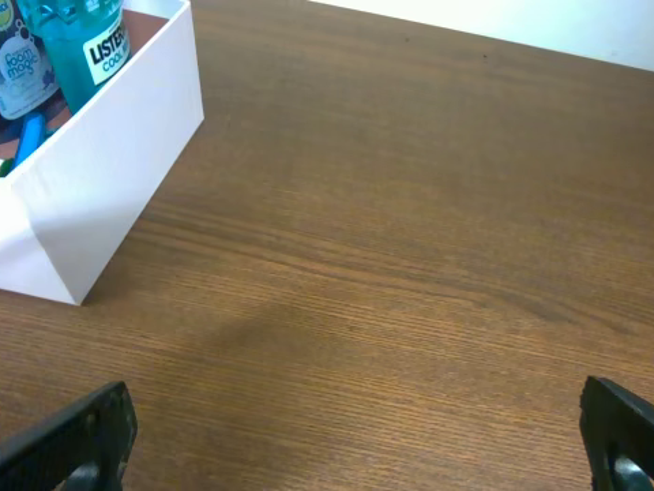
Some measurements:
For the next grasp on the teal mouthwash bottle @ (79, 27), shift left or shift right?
left
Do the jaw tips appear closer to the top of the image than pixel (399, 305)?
no
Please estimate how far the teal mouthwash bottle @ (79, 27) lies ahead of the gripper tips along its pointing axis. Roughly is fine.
7 inches
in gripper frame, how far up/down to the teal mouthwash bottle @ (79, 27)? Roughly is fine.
up 3 inches
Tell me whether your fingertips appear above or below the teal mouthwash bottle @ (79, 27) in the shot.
below
